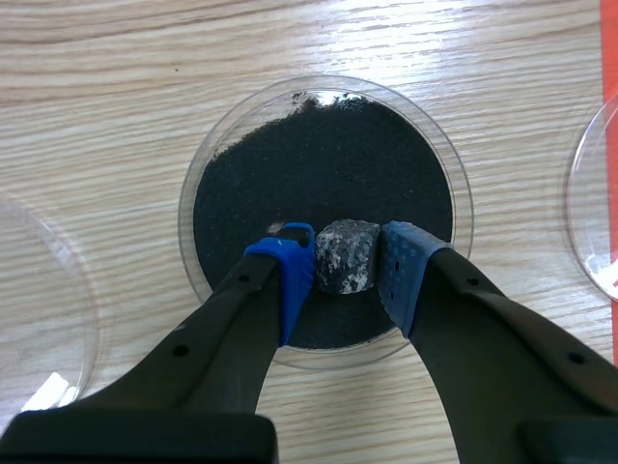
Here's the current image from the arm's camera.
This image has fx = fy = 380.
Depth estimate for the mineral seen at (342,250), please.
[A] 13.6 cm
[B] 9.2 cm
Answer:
[A] 13.6 cm
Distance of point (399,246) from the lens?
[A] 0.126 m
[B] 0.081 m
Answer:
[A] 0.126 m
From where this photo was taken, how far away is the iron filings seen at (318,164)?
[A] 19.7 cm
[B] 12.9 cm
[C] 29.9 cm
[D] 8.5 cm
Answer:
[B] 12.9 cm
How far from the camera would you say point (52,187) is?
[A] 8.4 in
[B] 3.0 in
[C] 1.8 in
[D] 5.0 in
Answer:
[D] 5.0 in
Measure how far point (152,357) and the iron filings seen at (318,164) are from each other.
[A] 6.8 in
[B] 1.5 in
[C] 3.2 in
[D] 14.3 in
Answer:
[C] 3.2 in
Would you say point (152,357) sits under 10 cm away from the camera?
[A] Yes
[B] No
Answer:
[A] Yes
